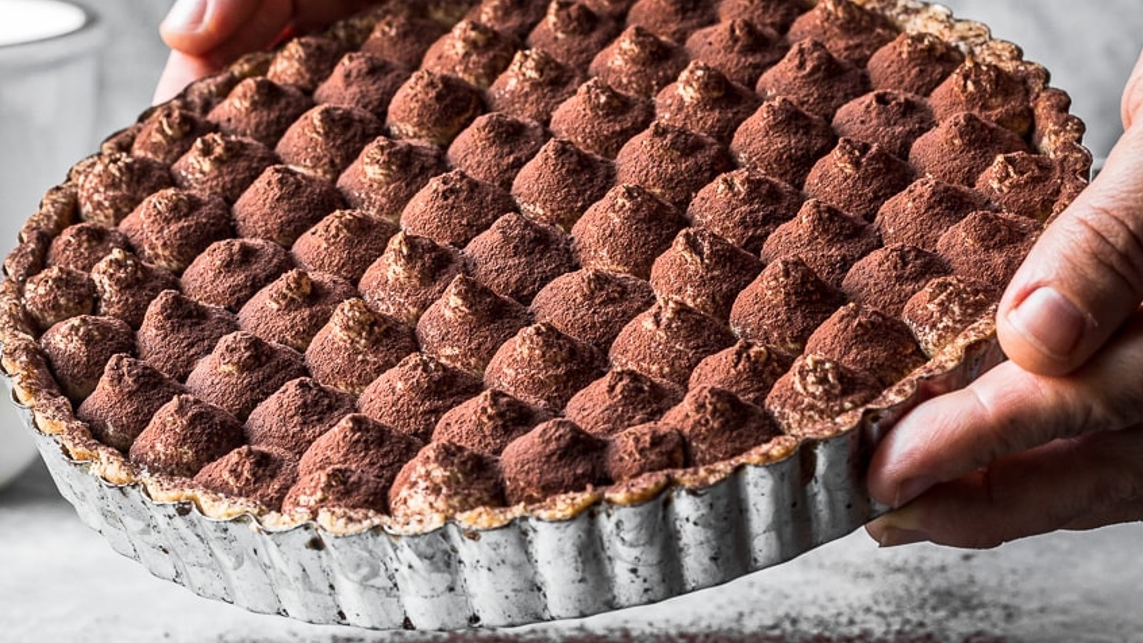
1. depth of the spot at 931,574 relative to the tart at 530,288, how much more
0.183 m
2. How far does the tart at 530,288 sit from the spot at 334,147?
0.079 m
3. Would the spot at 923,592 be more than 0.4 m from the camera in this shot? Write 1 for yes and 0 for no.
1
